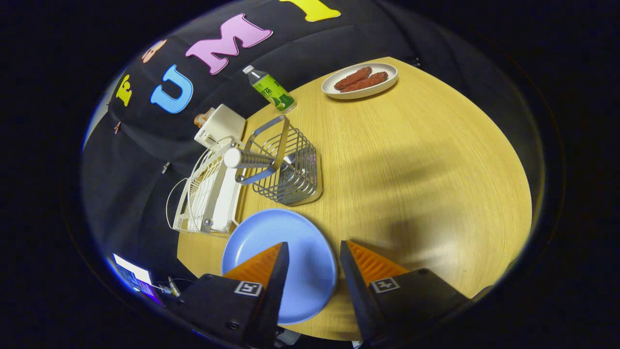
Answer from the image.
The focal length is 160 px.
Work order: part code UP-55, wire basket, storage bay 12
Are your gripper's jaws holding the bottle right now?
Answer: No, they aren't
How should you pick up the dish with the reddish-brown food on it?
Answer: Grip it by the rim and keep it level so the food doesn't slide off.
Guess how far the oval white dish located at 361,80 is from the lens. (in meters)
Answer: ~0.291 m
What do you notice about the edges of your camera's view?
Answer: Dark, with a curved fisheye look
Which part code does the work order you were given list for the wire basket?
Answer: UP-55
